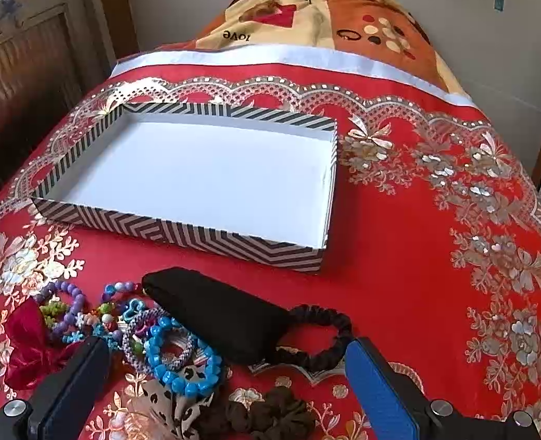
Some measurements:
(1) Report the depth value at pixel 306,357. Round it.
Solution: It's 22cm away.
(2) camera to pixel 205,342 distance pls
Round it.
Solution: Pixel 205,342 sits about 22cm away.
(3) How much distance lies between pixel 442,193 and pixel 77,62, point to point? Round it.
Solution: 83cm or so.
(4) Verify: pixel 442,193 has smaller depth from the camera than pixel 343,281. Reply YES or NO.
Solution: NO.
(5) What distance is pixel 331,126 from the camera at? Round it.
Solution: Estimated at 41cm.
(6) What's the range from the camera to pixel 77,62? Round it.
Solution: The depth is 63cm.
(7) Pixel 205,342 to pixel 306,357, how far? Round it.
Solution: approx 7cm
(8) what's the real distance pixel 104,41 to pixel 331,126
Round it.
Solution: Best guess: 70cm.
